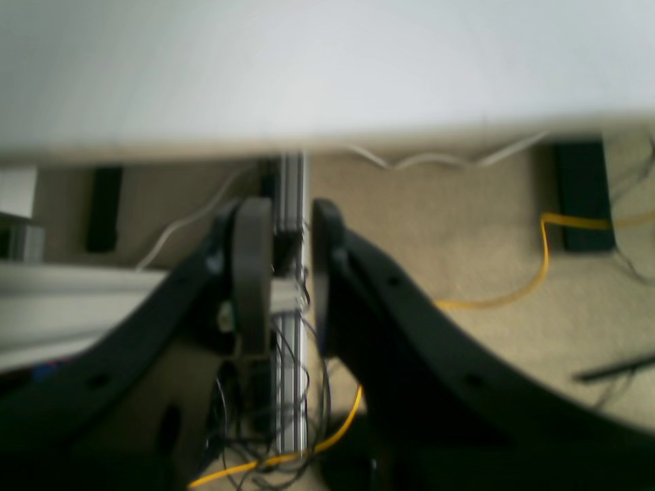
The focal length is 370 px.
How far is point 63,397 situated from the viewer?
0.049 metres

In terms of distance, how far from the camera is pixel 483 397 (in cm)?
5.4

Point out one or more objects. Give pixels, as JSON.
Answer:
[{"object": "yellow cable", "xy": [544, 266]}]

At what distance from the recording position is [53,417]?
4.5 cm

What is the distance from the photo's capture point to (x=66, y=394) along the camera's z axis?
0.049 metres

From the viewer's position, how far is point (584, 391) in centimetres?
77.8

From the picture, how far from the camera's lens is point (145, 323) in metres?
0.066
